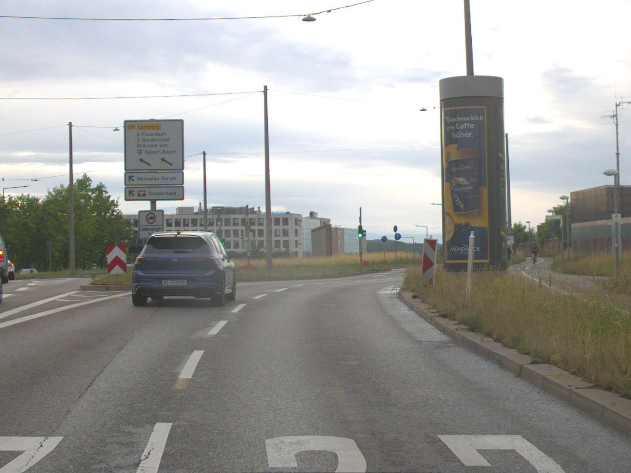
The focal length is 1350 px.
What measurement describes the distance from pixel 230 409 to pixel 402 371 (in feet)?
11.8

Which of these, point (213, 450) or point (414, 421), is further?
point (414, 421)

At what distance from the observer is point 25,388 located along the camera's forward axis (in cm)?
1277

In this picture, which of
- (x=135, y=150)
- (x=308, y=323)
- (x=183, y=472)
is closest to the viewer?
(x=183, y=472)

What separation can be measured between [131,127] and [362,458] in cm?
3989

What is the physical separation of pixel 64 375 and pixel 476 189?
1720 cm

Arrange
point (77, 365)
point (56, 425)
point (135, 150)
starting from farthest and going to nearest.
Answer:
point (135, 150) > point (77, 365) > point (56, 425)

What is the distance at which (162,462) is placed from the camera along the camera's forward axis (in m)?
8.73

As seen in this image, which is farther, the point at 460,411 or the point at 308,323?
the point at 308,323

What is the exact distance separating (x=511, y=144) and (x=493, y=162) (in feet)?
1.92

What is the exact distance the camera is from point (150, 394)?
1233 centimetres

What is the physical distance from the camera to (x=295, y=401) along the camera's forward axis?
11.8 m

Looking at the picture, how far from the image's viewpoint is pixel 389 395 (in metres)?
12.3

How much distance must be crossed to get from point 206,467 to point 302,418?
2.33 meters

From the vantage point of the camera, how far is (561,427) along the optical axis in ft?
33.9

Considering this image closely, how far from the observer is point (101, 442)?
953cm

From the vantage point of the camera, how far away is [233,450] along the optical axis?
364 inches

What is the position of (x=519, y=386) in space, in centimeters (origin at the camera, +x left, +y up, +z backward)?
(-199, -146, -1321)

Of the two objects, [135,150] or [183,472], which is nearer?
[183,472]

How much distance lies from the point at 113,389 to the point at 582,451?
16.3 ft

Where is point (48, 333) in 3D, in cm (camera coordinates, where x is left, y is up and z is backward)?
(387, -140, -1962)

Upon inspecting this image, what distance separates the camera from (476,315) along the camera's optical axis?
19297 millimetres

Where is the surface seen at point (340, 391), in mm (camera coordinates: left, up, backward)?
(-238, -1435, -12594)
